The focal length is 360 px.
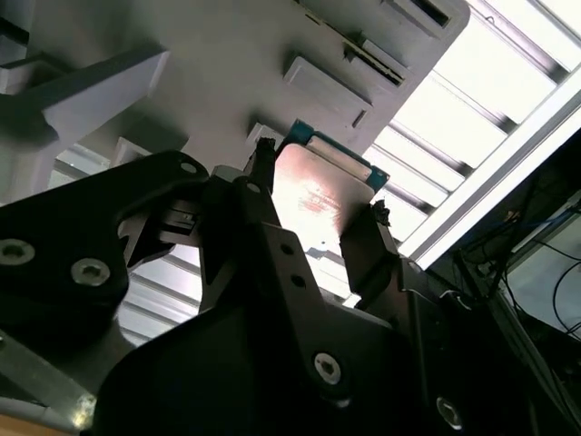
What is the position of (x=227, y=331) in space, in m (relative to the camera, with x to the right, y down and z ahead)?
(-0.012, 0.022, 0.070)

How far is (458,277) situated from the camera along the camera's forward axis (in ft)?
4.038

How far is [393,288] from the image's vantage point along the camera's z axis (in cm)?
10.9

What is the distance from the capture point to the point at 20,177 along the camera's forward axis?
0.366ft

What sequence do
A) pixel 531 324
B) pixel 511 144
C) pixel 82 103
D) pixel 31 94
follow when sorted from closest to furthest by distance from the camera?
pixel 31 94 < pixel 82 103 < pixel 511 144 < pixel 531 324

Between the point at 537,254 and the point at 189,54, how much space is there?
1.312m

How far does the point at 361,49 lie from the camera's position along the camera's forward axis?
0.192 meters

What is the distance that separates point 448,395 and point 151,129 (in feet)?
0.752

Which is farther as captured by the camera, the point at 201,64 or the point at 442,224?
the point at 442,224

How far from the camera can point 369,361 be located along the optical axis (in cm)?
7.5

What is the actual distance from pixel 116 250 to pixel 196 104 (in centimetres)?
18.6

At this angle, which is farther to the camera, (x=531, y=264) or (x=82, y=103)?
(x=531, y=264)

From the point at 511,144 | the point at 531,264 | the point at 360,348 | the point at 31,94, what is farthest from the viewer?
the point at 531,264

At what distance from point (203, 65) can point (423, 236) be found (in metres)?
0.212

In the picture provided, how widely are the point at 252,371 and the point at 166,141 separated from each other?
7.98 inches

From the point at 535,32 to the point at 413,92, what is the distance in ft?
0.253

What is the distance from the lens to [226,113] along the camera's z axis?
9.44 inches

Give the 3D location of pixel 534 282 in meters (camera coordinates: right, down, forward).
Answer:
(0.853, 0.228, 1.239)

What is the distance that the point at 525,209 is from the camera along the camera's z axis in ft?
3.659

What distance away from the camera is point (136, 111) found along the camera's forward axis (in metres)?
0.241

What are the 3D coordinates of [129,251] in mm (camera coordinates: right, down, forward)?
(-41, 9, 91)

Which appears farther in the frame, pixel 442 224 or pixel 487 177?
pixel 442 224

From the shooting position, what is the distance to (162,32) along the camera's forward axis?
214 millimetres
